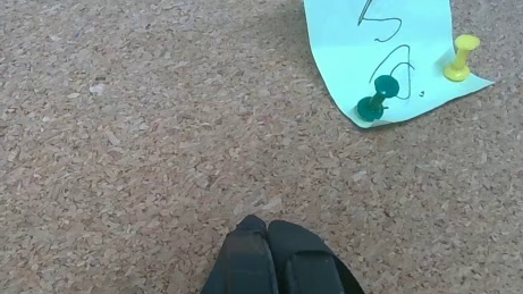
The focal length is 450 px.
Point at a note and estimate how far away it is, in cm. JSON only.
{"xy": [374, 8], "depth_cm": 13.6}
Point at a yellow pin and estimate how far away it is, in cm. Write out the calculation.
Location: (458, 56)
Edge pixels: (453, 81), (472, 34)
Size in pixels = sqrt((472 - 453)^2 + (81 - 34)^2) = 51 px
Actual size: about 1.5 cm
Depth = focal length * actual size / size in pixels = 450 * 1.5 / 51 = 13.2 cm
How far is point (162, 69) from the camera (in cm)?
13.3
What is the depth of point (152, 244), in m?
0.103
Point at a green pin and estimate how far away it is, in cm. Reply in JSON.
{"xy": [377, 100], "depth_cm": 12.2}
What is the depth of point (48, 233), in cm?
10.3
